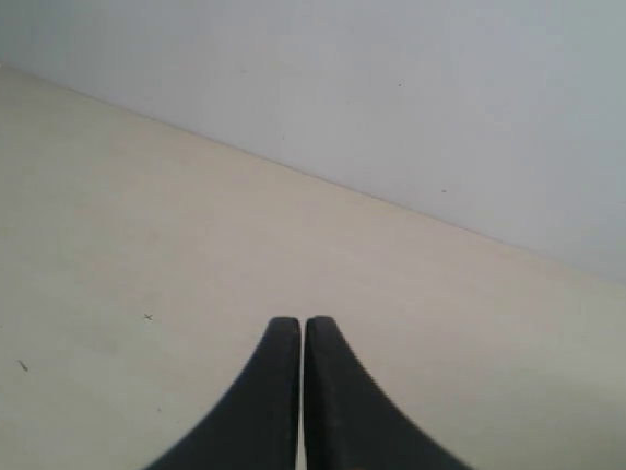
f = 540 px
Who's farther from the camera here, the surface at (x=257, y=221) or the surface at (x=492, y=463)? The surface at (x=257, y=221) is farther.
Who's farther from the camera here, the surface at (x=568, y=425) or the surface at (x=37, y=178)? The surface at (x=37, y=178) is farther.
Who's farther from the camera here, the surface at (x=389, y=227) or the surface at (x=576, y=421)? The surface at (x=389, y=227) is farther.
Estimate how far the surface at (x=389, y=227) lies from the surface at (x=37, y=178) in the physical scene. Roughly 452 millimeters.
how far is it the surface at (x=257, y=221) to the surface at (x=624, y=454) Approximately 434 millimeters.
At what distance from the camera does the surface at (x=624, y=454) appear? Estimated at 462 millimeters.
